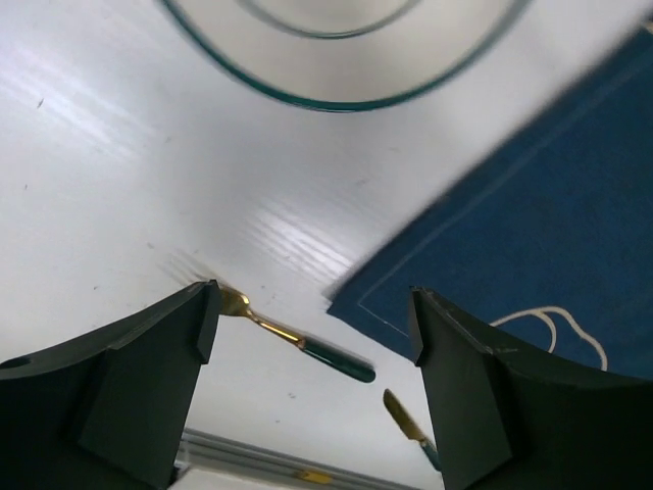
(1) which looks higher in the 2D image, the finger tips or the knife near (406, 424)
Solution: In the 2D image, the finger tips appear higher than the knife near (406, 424).
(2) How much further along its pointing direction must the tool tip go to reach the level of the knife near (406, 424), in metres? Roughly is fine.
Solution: 0.04 meters forward.
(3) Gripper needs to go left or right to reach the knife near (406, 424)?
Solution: I'd say right.
